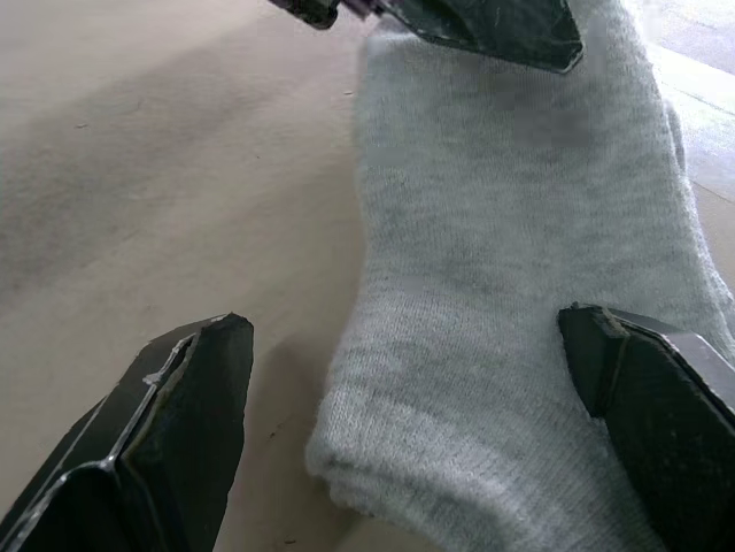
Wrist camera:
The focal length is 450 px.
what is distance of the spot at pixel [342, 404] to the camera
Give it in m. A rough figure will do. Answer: About 0.08 m
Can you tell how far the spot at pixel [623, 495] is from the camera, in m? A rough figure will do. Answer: About 0.08 m
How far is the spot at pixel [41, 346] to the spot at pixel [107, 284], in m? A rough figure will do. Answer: About 0.02 m
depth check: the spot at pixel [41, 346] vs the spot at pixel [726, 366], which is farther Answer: The spot at pixel [41, 346]
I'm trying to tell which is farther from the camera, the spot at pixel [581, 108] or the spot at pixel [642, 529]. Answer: The spot at pixel [581, 108]
